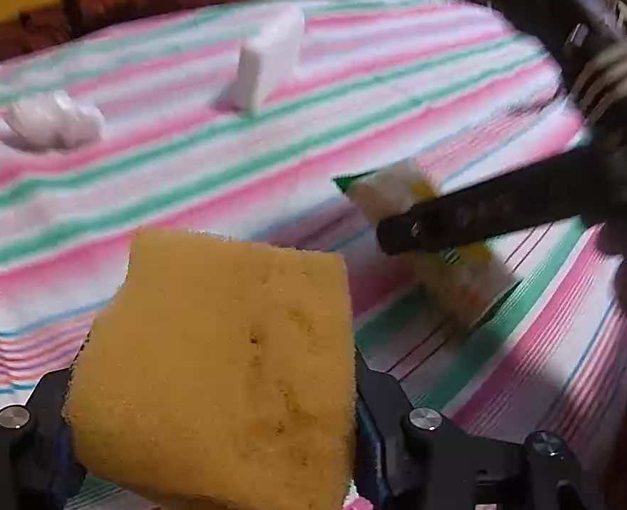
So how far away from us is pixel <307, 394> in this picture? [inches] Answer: ~3.5 in
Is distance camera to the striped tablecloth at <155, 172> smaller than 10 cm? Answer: no
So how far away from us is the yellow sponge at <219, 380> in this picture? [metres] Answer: ~0.084 m
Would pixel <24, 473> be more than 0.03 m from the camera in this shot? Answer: yes
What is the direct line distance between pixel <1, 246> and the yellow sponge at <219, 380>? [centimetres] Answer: ~18.6 cm
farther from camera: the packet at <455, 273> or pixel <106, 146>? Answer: pixel <106, 146>
